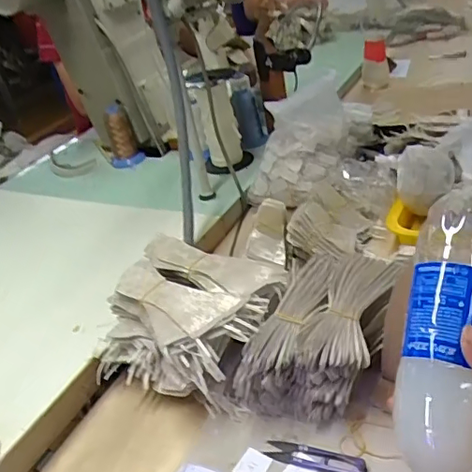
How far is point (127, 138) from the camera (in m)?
1.020
